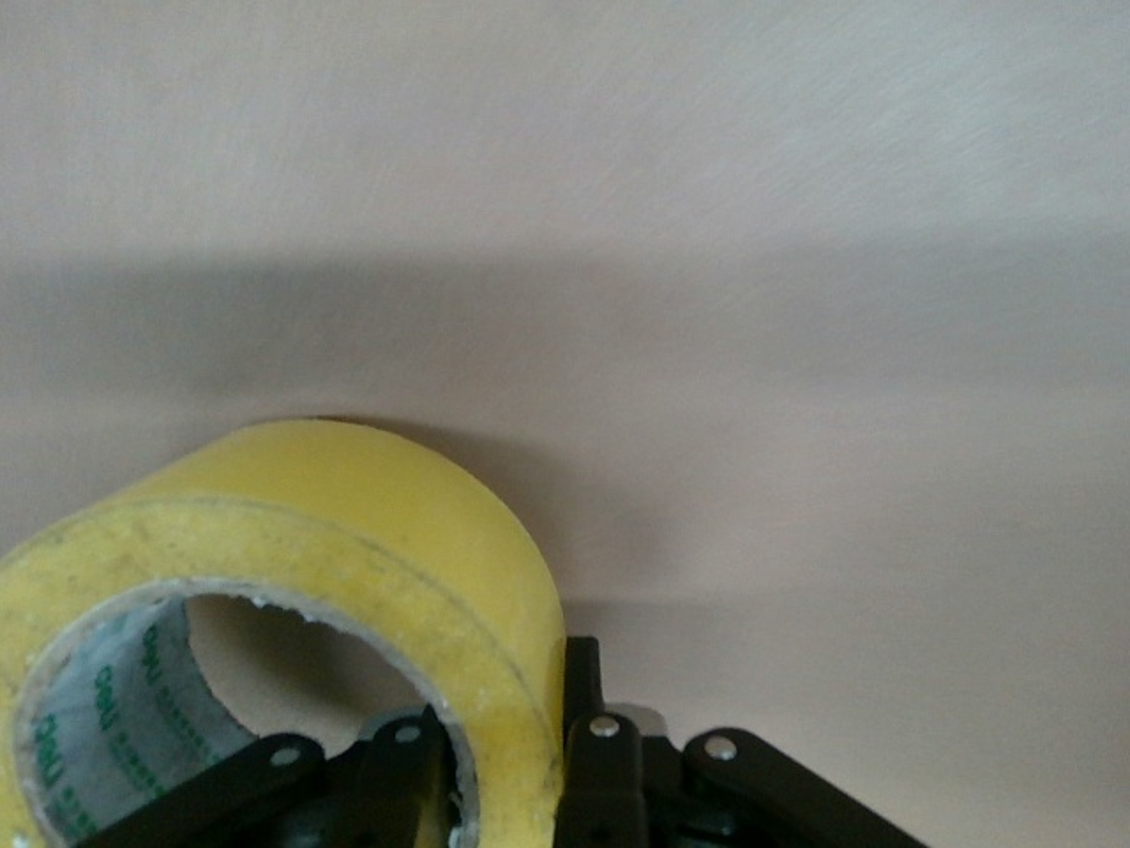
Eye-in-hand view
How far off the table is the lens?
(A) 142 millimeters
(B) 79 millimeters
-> A
